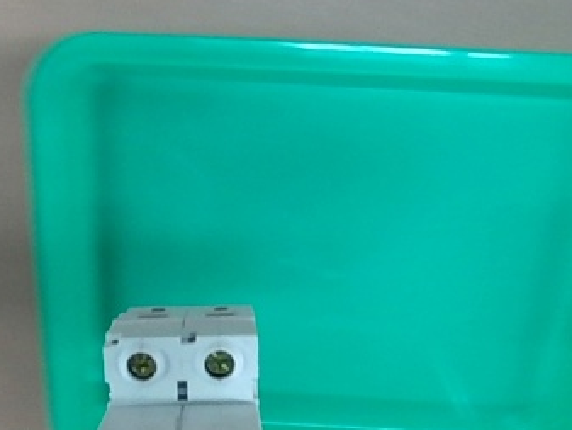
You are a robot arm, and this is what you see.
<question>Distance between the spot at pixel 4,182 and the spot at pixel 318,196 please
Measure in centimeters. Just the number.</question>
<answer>17.8</answer>
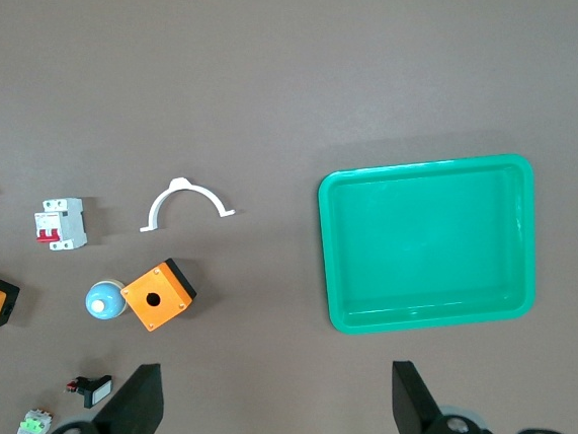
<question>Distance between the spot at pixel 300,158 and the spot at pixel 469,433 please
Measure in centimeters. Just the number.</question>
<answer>54.3</answer>
